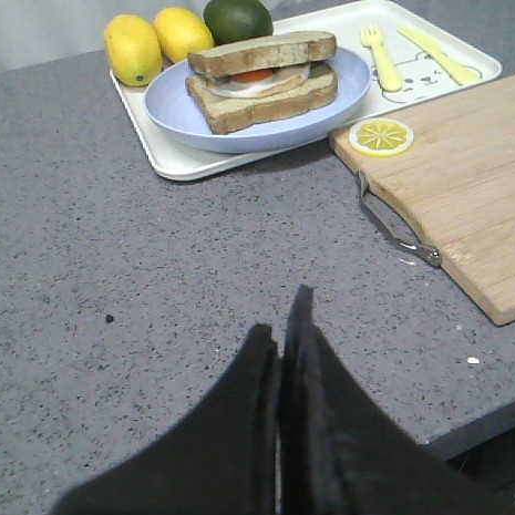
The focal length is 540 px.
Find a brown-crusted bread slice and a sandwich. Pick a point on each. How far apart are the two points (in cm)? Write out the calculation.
Brown-crusted bread slice: pixel (227, 115), depth: about 50.1 cm
Sandwich: pixel (244, 83), depth: about 52.3 cm
Gap across the image: about 3.8 cm
Depth gap = 52.3 - 50.1 = 2.2 cm
Distance = sqrt(gap across the image^2 + depth gap^2) = sqrt(3.8^2 + 2.2^2) = 4.4 cm
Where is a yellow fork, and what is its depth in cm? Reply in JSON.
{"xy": [390, 78], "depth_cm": 58.3}
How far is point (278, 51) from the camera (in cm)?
50.6
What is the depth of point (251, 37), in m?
0.633
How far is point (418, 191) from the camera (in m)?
0.426
